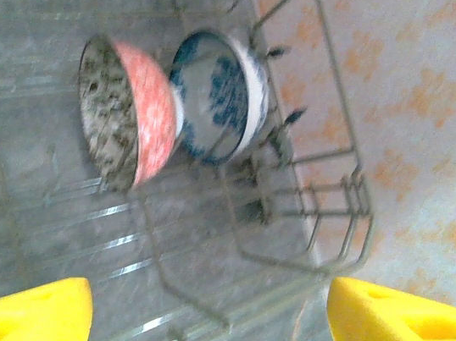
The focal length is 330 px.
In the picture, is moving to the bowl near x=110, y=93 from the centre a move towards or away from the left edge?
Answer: towards
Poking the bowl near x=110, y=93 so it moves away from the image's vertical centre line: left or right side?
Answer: right
